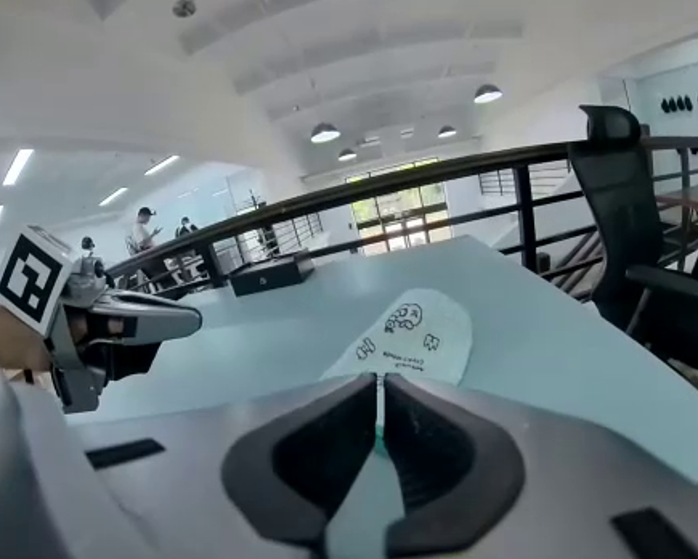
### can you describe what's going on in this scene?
a gripper with dark jaws is reaching over a pale blue-green table, where a light rounded item with black drawings lies flat. another gripper with a black and white marker is on the left. behind the table there's a dark railing and a bright white hall with hanging lamps and a few people in the background.

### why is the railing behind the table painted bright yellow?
it isn't yellow, it's dark.

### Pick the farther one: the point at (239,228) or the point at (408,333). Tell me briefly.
The point at (239,228), I'd say.

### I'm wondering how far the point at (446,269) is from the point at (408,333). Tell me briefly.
About 33.8cm.

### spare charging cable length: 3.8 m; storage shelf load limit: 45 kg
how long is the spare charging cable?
3.8 m

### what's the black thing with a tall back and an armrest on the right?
it's a black office chair.

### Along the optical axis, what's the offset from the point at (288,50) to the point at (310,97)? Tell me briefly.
Around 138.0cm deeper.

